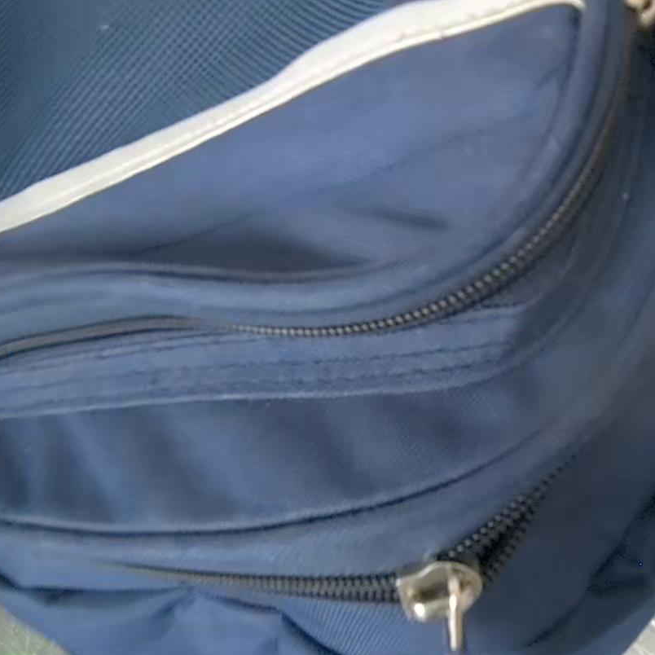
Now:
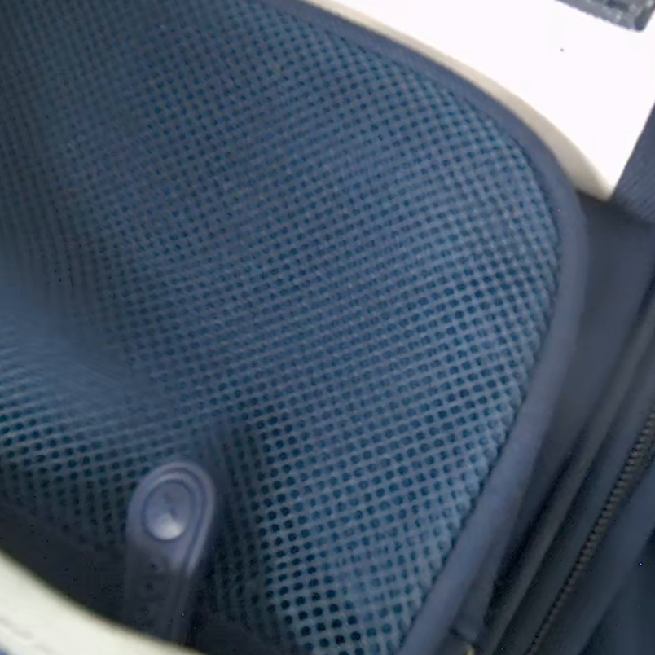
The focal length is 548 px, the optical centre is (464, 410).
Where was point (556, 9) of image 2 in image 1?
out of view
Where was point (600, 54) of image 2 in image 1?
out of view
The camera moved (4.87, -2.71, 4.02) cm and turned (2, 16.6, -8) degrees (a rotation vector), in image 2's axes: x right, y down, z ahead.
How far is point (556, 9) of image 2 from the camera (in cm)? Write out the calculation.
In image 1: out of view, so can't triangulate
Depth ≈ 10.2 cm
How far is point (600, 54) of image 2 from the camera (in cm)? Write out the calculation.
In image 1: out of view, so can't triangulate
Depth ≈ 9.9 cm
